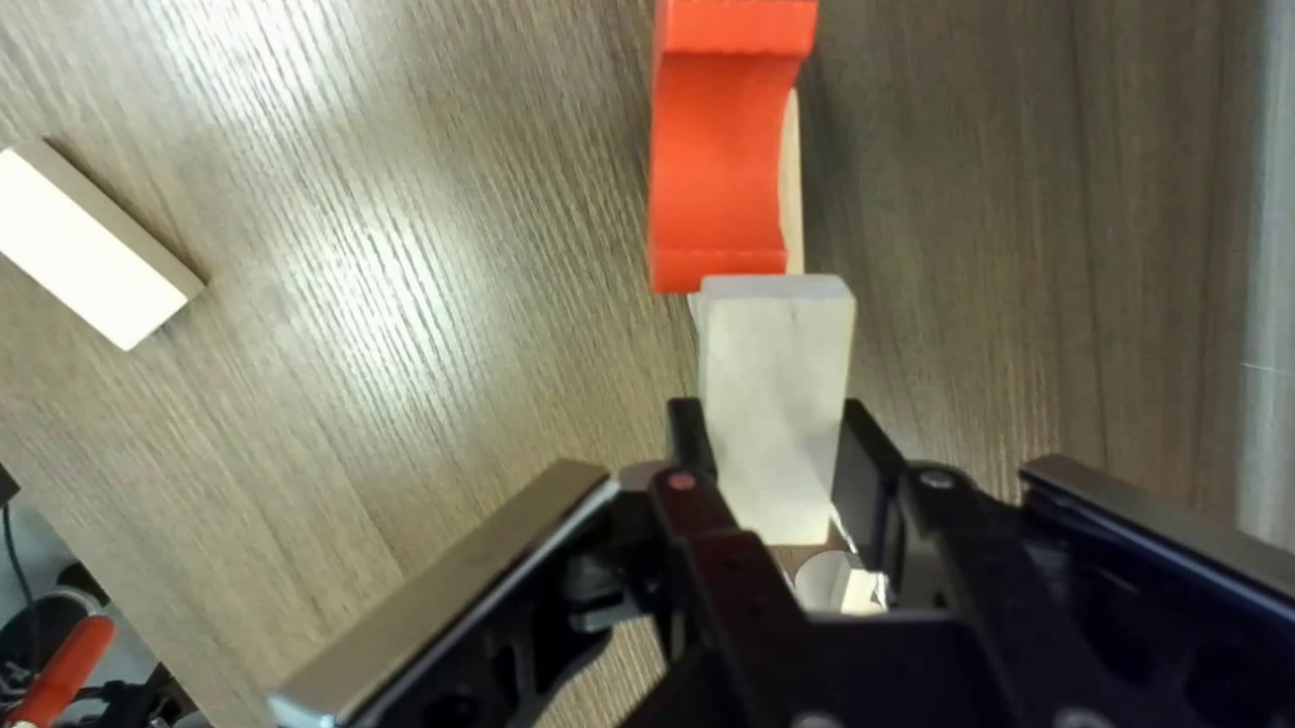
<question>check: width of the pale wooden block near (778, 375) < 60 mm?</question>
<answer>Yes</answer>
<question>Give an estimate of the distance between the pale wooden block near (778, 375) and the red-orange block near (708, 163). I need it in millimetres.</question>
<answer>51 mm</answer>
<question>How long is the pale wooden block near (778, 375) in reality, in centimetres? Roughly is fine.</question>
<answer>6 cm</answer>
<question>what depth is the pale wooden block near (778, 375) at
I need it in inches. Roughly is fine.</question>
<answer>6 in</answer>
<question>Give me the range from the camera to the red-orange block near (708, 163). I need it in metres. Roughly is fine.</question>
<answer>0.17 m</answer>
